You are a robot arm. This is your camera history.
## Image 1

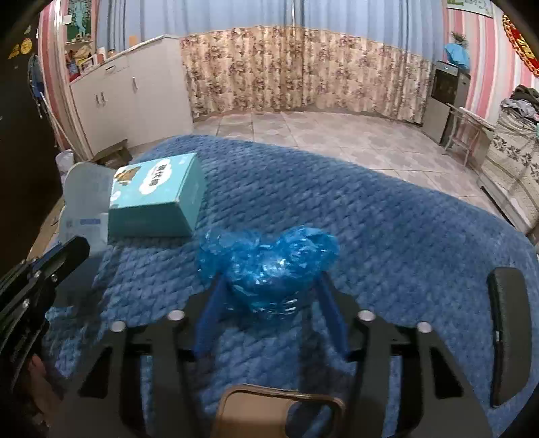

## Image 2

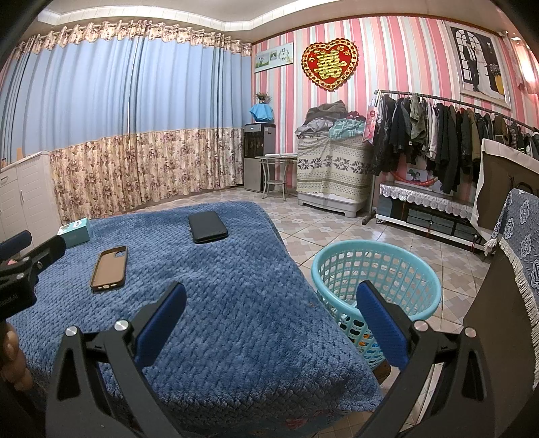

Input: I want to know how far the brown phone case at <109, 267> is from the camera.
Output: 30.9 centimetres
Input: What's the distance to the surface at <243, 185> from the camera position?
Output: 324.8 centimetres
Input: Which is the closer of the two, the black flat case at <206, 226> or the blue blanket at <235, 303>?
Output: the blue blanket
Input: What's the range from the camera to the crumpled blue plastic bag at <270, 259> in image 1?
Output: 11.4 centimetres
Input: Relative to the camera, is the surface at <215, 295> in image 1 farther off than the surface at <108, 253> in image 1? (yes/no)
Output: no
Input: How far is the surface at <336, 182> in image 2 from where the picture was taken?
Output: 204.4 centimetres
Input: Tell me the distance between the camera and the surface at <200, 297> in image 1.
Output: 8.5 centimetres
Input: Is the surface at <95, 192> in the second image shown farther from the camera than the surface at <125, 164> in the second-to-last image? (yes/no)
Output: yes
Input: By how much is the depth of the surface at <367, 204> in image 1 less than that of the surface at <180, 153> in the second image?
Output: 232.2 centimetres
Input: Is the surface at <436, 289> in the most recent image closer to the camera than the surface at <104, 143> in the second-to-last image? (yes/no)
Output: yes
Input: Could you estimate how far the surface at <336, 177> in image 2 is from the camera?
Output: 202.7 centimetres
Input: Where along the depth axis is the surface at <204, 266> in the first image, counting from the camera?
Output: 13.1 centimetres
